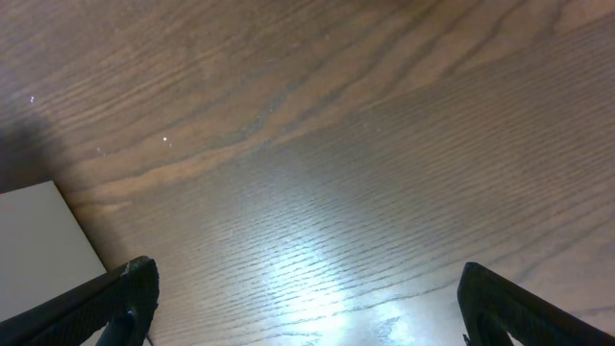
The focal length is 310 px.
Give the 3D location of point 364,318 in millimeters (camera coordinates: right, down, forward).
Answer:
(54, 132, 279)

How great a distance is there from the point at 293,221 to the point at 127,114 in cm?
16.8

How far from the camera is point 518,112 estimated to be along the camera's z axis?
22.9 centimetres

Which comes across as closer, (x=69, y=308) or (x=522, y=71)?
(x=69, y=308)

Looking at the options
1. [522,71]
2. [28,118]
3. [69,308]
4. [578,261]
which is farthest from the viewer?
[28,118]

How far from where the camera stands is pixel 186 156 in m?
0.265

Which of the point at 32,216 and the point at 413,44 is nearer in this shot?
the point at 413,44

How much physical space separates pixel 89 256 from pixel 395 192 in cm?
28.2

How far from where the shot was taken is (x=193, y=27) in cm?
24.2

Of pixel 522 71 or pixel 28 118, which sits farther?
pixel 28 118

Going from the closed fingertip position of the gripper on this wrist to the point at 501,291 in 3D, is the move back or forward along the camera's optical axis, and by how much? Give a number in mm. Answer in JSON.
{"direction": "back", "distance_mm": 20}

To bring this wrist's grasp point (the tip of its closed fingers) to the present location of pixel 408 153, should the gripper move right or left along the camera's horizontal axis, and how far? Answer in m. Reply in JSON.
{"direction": "right", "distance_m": 0.082}

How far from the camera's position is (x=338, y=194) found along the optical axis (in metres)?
0.257

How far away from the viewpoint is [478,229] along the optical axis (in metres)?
0.250

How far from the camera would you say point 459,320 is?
0.269 meters

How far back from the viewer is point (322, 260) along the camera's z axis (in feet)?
0.892

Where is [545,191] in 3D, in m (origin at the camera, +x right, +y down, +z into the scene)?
(0.186, 0.016, 0.238)

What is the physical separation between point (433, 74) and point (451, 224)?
4.69 inches

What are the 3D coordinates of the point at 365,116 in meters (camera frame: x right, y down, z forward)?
(0.047, -0.042, 0.242)

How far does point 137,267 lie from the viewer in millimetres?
87

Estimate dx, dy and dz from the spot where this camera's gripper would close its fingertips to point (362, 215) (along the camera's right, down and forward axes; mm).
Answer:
(48, 2, 164)

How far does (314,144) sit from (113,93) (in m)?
0.175

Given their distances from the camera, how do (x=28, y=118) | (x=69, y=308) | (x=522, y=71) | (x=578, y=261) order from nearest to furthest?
(x=69, y=308)
(x=522, y=71)
(x=578, y=261)
(x=28, y=118)

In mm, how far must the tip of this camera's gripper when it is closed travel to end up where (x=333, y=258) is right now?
181

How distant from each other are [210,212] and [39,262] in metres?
0.138

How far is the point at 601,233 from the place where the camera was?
0.787 ft

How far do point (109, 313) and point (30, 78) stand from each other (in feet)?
0.966
